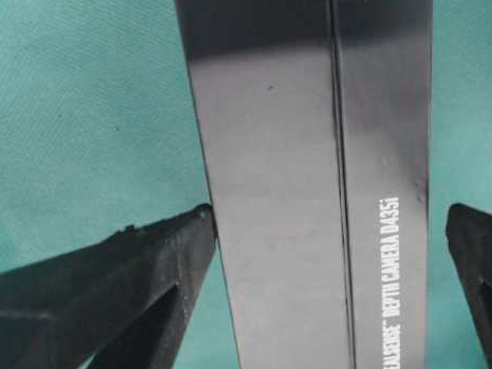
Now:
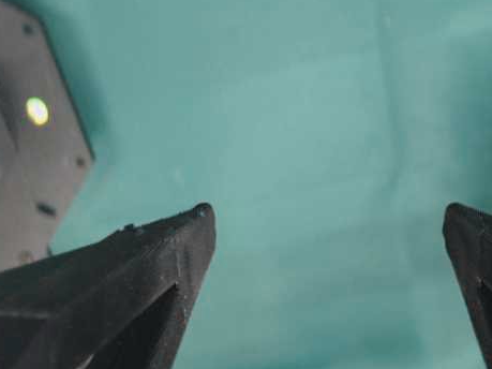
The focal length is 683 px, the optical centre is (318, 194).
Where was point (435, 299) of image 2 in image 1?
hidden
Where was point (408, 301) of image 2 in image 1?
hidden
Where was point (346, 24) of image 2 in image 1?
out of view
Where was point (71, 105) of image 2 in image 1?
out of view
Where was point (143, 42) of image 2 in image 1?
out of view
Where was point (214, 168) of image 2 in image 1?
out of view
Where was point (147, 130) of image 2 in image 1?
out of view
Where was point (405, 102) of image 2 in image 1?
out of view
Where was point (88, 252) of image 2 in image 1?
on the gripper
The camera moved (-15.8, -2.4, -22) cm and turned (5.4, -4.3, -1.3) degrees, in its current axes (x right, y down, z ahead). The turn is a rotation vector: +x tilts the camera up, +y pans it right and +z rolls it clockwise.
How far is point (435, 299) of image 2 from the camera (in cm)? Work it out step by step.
In image 1: hidden, so can't triangulate
Depth by eye ~ 48.8 cm
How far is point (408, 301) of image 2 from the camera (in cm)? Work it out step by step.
In image 1: hidden, so can't triangulate
Depth by eye ~ 48.8 cm
